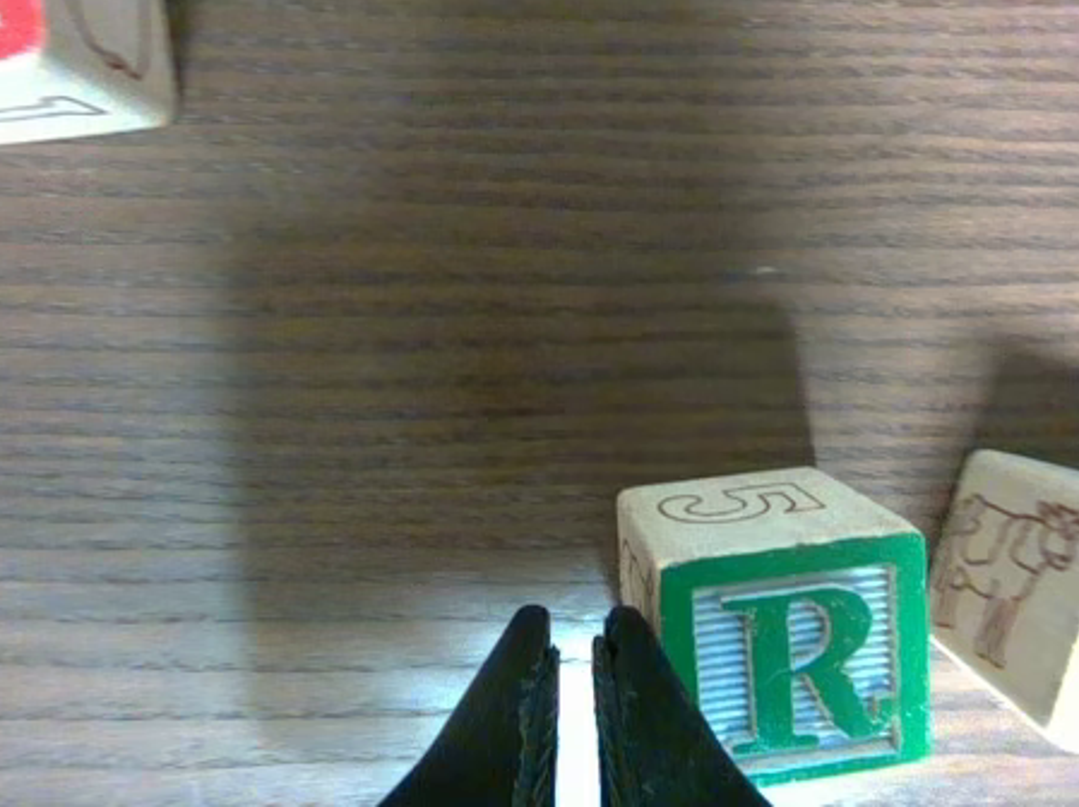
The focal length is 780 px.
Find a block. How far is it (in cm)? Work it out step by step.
Pixel: (770, 565)
Endpoints: (661, 640), (924, 610)
Span in the image = sqrt((924 - 661)**2 + (640 - 610)**2) = 265 px
Real span ~ 2.9 cm
Depth = focal length * real span / span in the image = 780 * 2.9 / 265 = 8.5 cm
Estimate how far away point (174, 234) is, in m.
0.103
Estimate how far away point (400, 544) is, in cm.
11.0
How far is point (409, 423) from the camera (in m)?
0.108
